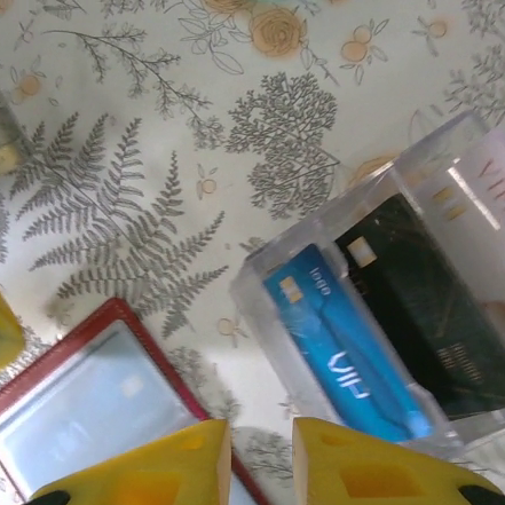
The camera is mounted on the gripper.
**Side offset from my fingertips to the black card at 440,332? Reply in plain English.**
The lateral shift required before the jaws line up with the black card at 440,332 is 2.7 inches to the right.

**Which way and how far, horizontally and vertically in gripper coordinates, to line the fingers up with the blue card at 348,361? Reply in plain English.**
The in-plane displacement from the gripper axis to the blue card at 348,361 amounts to 1.5 inches to the right and 1.5 inches down.

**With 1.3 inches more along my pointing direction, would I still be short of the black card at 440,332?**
Yes.

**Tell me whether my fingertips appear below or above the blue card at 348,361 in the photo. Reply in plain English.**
In the photo, the fingertips are below the blue card at 348,361.

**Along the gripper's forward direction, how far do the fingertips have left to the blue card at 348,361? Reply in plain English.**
Moving straight along its axis, the tool tip reaches the level of the blue card at 348,361 after 3.1 inches.

